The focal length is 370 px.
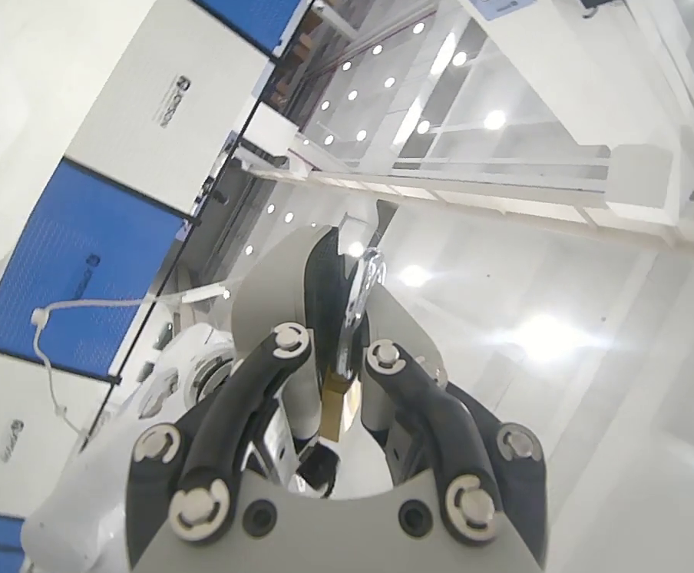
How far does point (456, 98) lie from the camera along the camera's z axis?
9.09m

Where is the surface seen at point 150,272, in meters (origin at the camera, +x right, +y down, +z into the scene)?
(-1.553, -0.111, 2.873)

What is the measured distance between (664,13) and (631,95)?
27.42 inches

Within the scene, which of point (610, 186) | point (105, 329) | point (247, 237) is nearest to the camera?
point (105, 329)

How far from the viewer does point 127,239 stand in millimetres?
2744

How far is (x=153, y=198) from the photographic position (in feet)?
8.84

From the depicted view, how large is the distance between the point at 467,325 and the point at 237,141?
6.42 m

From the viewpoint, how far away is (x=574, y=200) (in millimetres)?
5269

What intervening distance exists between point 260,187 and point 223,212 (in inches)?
53.38

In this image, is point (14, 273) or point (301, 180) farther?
point (301, 180)

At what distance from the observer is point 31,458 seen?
310.7 centimetres

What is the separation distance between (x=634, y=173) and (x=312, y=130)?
9.51m

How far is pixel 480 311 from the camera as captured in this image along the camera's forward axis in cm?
772.6

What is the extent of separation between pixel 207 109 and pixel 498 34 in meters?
2.66

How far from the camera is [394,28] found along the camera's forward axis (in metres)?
10.01

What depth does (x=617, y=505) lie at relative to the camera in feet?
17.80

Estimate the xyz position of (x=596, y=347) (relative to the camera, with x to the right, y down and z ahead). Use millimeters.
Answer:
(4176, 1029, 6102)

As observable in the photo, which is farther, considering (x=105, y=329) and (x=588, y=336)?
(x=588, y=336)

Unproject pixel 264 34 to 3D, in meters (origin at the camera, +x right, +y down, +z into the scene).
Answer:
(-0.588, -1.783, 2.465)

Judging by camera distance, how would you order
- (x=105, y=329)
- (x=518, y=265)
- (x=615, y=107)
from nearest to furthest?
(x=105, y=329) → (x=615, y=107) → (x=518, y=265)

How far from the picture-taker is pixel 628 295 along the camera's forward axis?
5.65 metres

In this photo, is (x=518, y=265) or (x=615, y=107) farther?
(x=518, y=265)

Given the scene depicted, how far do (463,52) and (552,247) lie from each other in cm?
599.9
